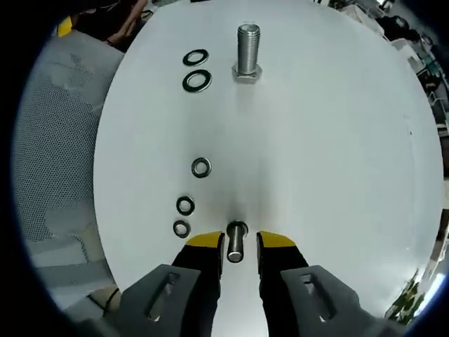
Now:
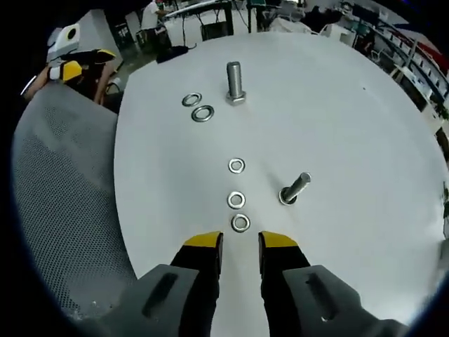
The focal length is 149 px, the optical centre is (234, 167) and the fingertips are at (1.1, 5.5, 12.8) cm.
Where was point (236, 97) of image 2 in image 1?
[244, 74]
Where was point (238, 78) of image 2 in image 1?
[253, 50]
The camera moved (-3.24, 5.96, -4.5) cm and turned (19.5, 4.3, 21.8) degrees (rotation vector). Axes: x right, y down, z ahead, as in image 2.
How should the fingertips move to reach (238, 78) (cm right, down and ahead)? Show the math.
In image 1: (253, 50)
Lens distortion: too large to triangulate
Depth ~ 18.0 cm
Right of the camera ~ 0.6 cm
Down from the camera ~ -12.3 cm
From the fingertips = (right, down, depth) - fingertips = (0.6, -12.3, 18.0) - (1.1, 5.5, 12.8) = (-0.5, -17.8, 5.2) cm
Between the fingers? no
